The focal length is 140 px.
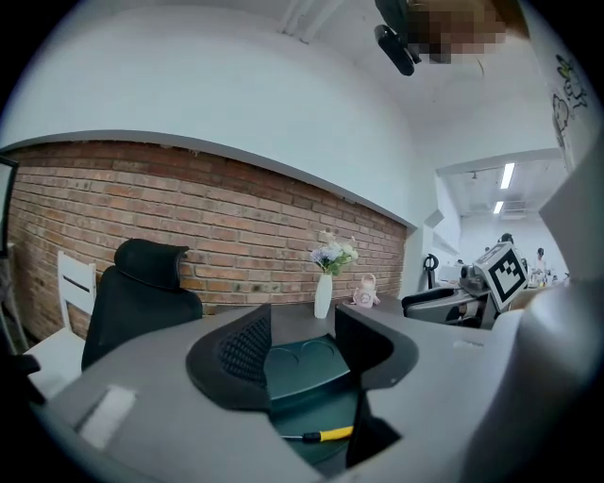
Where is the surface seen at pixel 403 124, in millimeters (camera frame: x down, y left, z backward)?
(-1401, -1244, -1254)

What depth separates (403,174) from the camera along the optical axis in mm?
1102

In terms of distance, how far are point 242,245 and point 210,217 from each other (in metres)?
0.187

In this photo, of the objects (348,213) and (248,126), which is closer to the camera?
(248,126)

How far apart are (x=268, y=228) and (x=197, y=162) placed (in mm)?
456

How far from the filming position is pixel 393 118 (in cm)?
112.1

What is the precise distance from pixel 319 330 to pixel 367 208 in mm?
907

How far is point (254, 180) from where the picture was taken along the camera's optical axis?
0.640m

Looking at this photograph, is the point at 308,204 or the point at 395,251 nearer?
the point at 308,204

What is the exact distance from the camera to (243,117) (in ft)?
1.559

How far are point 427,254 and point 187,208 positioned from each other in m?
2.027

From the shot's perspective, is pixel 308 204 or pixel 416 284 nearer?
pixel 308 204

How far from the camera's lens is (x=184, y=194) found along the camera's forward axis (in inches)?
19.51

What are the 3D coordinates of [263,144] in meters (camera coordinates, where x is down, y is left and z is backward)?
(-0.393, 0.163, -0.525)

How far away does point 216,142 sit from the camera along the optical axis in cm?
43.8

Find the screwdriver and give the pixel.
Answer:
(326, 434)

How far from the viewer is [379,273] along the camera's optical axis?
112.9 cm

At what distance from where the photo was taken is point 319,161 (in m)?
0.658
